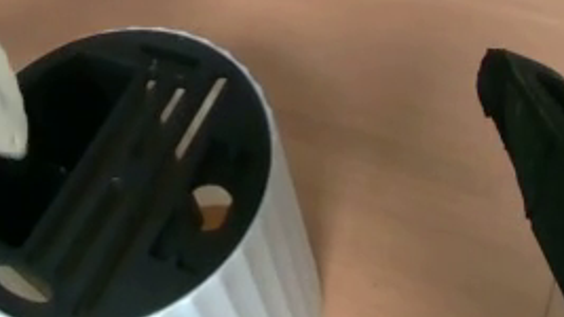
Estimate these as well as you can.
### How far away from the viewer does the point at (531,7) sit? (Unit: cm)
55.1

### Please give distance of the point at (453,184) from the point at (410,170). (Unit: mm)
28

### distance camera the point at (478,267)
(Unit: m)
0.450

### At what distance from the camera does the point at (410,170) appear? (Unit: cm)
49.0

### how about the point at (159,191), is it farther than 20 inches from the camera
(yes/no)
No.

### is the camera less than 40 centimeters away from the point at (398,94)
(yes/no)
No.

